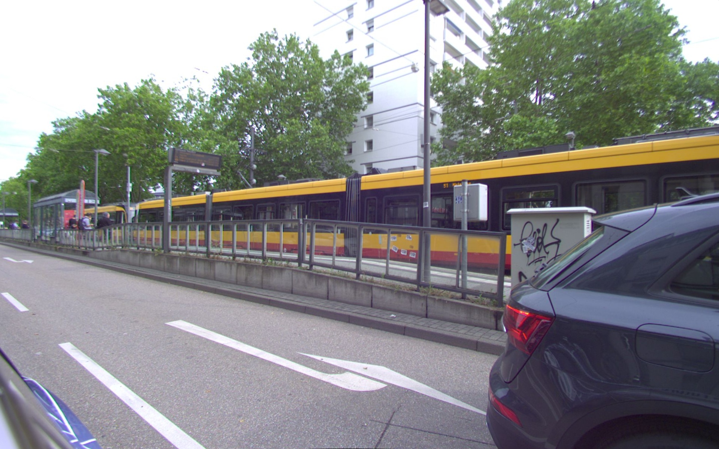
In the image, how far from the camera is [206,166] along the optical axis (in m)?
12.4

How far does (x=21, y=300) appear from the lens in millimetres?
7870

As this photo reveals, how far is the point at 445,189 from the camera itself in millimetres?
11609

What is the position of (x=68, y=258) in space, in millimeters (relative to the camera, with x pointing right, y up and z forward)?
(-12932, -1546, 16924)

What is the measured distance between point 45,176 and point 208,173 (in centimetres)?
6612

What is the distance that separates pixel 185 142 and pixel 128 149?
19.0 feet

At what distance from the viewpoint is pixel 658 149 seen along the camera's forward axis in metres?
8.28

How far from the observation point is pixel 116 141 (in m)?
41.7

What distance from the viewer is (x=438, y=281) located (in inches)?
243

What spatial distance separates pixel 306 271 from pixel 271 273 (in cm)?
112

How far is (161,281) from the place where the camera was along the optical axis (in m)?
10.1

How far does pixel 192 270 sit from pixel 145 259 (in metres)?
3.37

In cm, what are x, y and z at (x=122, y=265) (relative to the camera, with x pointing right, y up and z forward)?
(-819, -146, 1323)

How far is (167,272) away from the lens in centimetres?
1090

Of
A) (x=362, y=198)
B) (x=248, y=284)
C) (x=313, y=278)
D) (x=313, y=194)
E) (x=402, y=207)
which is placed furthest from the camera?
(x=313, y=194)

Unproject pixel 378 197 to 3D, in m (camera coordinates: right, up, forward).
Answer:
(0.88, 0.89, 13.38)

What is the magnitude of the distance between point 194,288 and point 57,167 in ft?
211

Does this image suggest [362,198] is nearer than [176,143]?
Yes

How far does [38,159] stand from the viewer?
68.5 meters

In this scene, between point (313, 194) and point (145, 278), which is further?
point (313, 194)

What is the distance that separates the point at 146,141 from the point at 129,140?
209cm

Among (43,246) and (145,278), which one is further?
(43,246)

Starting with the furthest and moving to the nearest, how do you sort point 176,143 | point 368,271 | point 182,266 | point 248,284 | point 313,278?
point 176,143, point 182,266, point 248,284, point 313,278, point 368,271
